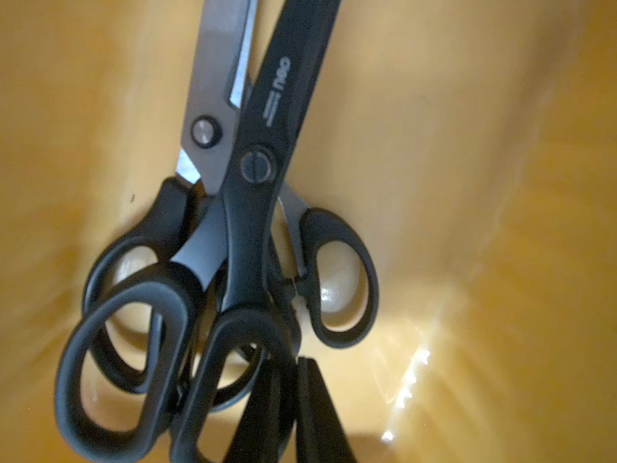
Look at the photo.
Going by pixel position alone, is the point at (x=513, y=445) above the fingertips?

no

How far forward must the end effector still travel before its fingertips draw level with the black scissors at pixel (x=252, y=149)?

0.7 cm

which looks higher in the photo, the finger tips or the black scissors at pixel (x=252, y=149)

the black scissors at pixel (x=252, y=149)

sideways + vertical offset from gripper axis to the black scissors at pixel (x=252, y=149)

left by 0.9 cm, up by 6.7 cm

